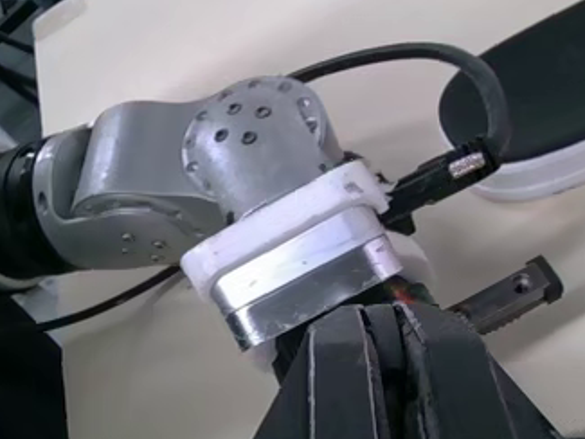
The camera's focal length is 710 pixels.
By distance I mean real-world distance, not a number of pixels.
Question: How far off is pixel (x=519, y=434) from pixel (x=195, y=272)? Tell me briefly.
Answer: Around 4.7 inches, point to point.

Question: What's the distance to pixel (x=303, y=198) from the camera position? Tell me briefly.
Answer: Around 6.8 inches.

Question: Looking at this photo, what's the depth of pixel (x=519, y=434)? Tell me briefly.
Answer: Maybe 2.6 inches.

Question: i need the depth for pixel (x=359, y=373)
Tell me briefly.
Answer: Roughly 3.0 inches.

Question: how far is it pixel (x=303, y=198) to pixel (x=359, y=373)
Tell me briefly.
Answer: It comes to 3.9 inches.

